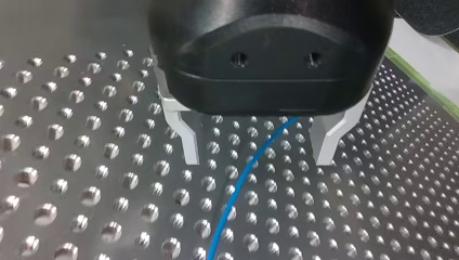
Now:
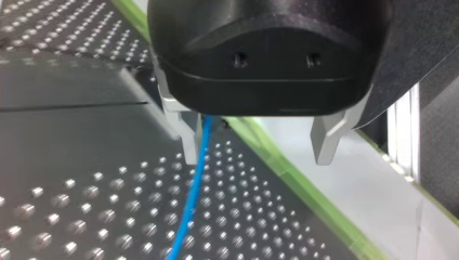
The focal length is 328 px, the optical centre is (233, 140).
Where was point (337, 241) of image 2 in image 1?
[432, 102]
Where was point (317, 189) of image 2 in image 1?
[415, 71]
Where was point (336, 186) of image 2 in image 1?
[429, 73]
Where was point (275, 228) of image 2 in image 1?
[389, 84]
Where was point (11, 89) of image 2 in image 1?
out of view
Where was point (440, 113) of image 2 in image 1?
out of view
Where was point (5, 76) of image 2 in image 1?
out of view
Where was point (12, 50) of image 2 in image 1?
out of view
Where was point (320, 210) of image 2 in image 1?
[419, 83]
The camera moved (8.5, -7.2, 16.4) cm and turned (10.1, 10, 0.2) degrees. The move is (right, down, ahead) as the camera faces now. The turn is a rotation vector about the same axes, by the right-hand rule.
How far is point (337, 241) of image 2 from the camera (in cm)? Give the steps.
In image 1: (432, 102)
Lens distortion: small
Corrected for the turn = (432, 102) rotated by (-10.1, -10, -0.2) degrees = (360, 160)
Parallax in y = 160 − 241 = -81 px
Pixels from centre = 160 − 140 = 20 px
Depth = (focal length × move down − pixels from centre × move ahead) / parallax = (328 × (-7.2) − 20 × 16.4) / (-81) = (-2361.6 − 328) / (-81) = -2689.6 / (-81) = 33.2 cm
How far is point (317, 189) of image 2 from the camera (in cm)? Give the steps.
In image 1: (415, 71)
Lens distortion: small
Corrected for the turn = (415, 71) rotated by (-10.1, -10, -0.2) degrees = (343, 132)
Parallax in y = 132 − 189 = -57 px
Pixels from centre = 132 − 140 = -8 px
Depth = (focal length × move down − pixels from centre × move ahead) / parallax = (328 × (-7.2) − (-8) × 16.4) / (-57) = (-2361.6 − (-131.2)) / (-57) = -2230.4 / (-57) = 39.1 cm
